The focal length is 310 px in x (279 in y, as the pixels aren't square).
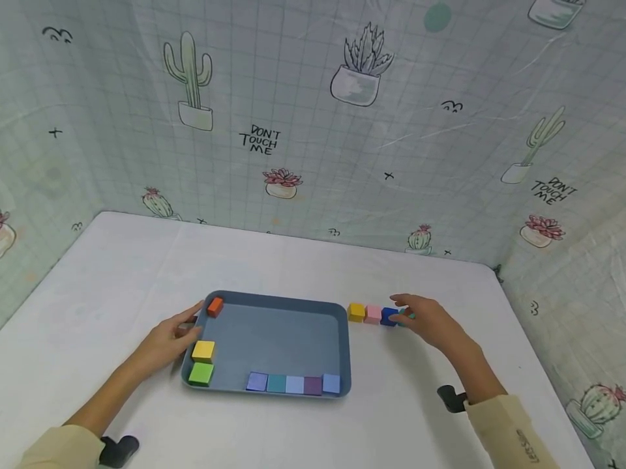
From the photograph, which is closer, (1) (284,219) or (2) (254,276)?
(2) (254,276)

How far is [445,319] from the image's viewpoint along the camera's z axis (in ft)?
1.525

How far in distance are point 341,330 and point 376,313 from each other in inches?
3.33

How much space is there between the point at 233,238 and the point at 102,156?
1.040ft

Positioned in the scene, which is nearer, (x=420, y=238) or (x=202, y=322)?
(x=202, y=322)

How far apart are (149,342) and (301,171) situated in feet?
1.389

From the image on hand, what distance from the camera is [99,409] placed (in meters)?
0.368

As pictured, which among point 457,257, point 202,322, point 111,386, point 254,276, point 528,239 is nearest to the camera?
point 111,386

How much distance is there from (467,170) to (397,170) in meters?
0.142

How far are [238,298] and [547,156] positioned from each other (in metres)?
0.694

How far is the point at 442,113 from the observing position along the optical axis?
1.802 feet

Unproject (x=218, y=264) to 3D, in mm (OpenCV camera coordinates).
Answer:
(-204, 71, 659)

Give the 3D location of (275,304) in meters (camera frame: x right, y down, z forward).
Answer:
(-0.076, 0.156, 0.615)

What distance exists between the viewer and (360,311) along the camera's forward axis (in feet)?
2.049

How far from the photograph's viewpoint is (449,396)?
1.500 ft

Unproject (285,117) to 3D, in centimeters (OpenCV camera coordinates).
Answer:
(-4.8, -22.6, 53.8)

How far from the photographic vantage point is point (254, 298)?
24.34 inches

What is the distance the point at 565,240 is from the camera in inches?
26.08

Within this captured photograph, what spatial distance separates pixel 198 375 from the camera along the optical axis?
473 mm

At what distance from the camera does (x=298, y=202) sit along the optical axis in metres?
0.691

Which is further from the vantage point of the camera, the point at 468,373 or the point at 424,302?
the point at 424,302

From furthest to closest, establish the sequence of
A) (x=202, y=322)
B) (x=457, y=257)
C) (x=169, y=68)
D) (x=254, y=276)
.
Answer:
(x=457, y=257) > (x=254, y=276) > (x=202, y=322) > (x=169, y=68)

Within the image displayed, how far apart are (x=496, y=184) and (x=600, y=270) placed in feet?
0.852
